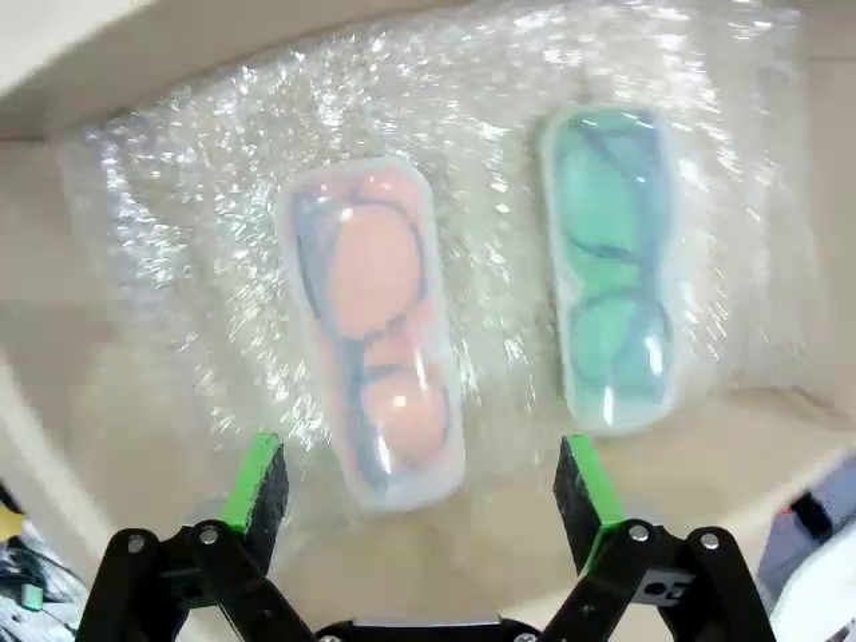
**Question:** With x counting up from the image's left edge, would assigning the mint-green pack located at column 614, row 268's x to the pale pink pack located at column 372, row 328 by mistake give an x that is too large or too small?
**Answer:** too large

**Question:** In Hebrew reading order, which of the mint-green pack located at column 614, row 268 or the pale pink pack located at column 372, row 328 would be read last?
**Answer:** the pale pink pack

